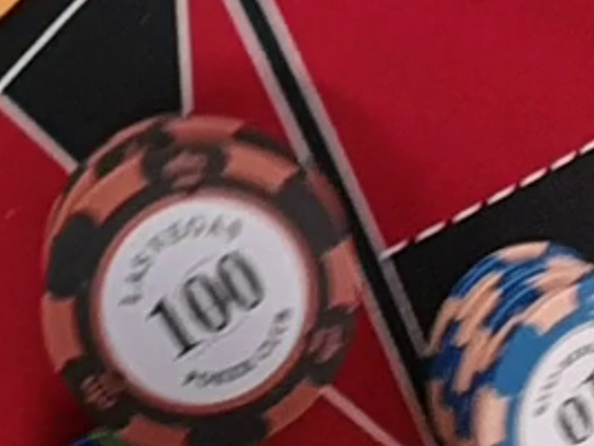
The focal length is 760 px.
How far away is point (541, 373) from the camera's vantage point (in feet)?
0.35

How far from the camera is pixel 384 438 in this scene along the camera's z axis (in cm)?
12.4

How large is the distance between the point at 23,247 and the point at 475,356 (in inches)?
2.71

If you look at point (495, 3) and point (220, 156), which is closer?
point (220, 156)

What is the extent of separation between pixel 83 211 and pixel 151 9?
0.122ft

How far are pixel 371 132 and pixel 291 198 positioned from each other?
0.101 ft

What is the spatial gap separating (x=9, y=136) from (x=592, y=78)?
0.10 m

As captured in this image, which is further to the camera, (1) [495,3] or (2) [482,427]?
(1) [495,3]

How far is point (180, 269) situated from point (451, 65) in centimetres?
6.2

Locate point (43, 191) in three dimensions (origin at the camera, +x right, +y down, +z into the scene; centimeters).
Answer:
(-3.6, -0.4, 10.4)

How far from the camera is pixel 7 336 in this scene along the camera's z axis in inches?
4.09

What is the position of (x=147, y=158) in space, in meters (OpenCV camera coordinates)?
(-0.018, -0.008, 0.090)

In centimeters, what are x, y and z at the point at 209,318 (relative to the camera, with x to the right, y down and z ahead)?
(-1.1, 1.2, 9.2)

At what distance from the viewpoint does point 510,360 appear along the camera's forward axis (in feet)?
0.35

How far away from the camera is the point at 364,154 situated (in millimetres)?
120

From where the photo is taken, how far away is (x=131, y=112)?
10.8cm

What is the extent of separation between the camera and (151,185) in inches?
3.52

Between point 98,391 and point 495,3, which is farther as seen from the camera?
point 495,3

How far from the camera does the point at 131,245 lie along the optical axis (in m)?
0.09

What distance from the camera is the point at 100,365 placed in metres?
0.09
